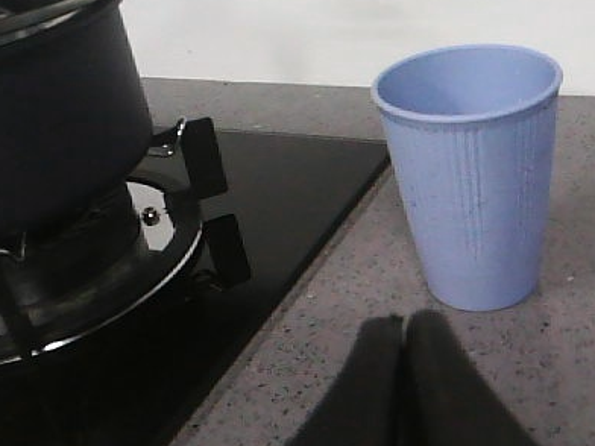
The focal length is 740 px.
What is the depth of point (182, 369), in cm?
33.1
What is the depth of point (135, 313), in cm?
36.4
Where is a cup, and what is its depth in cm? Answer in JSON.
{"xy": [472, 176], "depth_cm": 29.5}
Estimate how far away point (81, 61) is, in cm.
33.1
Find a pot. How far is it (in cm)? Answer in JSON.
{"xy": [17, 116], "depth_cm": 31.2}
